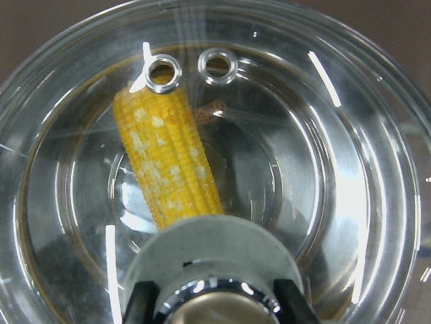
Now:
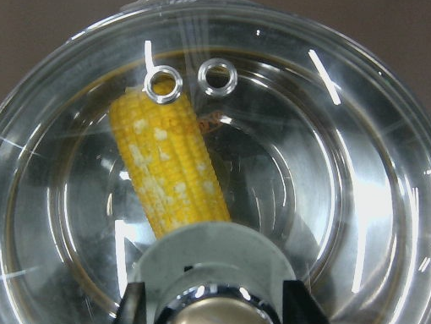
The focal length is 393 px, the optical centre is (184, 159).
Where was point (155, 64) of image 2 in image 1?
[153, 54]
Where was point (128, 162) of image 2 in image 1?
[128, 148]
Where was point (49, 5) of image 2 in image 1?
[60, 7]
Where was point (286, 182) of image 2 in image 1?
[274, 170]
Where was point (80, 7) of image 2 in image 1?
[89, 9]
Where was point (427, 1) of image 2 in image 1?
[408, 6]
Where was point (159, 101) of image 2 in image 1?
[157, 90]
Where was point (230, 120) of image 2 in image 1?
[223, 114]
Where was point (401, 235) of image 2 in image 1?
[376, 213]
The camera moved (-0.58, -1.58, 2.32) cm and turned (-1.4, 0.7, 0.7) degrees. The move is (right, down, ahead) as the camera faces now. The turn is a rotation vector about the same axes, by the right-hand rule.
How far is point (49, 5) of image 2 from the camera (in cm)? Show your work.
Match in image 1: (60, 7)
Lens distortion: small
Corrected for the turn = (60, 7) rotated by (1.4, -0.7, -0.7) degrees = (52, -3)
Parallax in y = -3 - 5 = -8 px, too small to triangulate
Depth by eye ~ 29.6 cm
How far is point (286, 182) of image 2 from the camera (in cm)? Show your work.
Match in image 1: (274, 170)
Lens distortion: small
Corrected for the turn = (274, 170) rotated by (1.4, -0.7, -0.7) degrees = (269, 159)
Parallax in y = 159 - 182 = -23 px
Pixels from centre = 159 - 159 = 0 px
Depth = (focal length * move down - pixels from centre * move ahead) / parallax = (393 * (-1.58) - 0 * 2.32) / (-23) = (-620.94 - 0) / (-23) = -620.94 / (-23) = 27.0 cm
